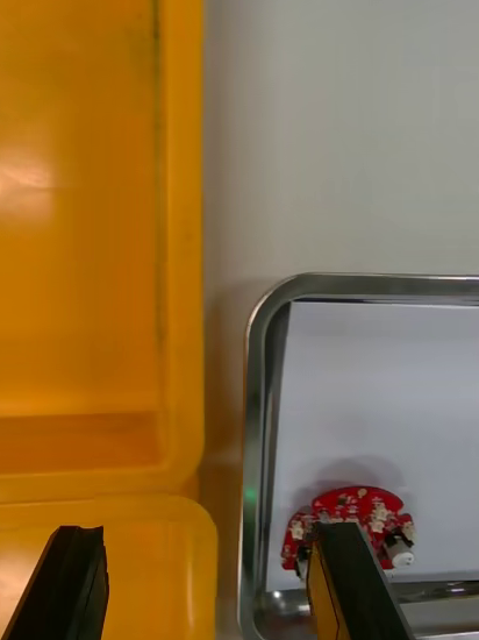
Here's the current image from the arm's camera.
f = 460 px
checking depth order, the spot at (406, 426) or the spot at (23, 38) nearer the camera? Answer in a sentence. Comparing the spot at (406, 426) and the spot at (23, 38), the smaller distance from the camera belongs to the spot at (23, 38).
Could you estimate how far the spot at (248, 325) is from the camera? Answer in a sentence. The distance from the camera to the spot at (248, 325) is 10.3 inches.
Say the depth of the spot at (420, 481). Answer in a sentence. Along the camera's viewing axis, the spot at (420, 481) is 13.0 inches out.
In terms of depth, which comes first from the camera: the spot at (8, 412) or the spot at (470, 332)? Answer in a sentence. The spot at (8, 412) and the spot at (470, 332) differ in depth, and the closer of them is the spot at (8, 412).
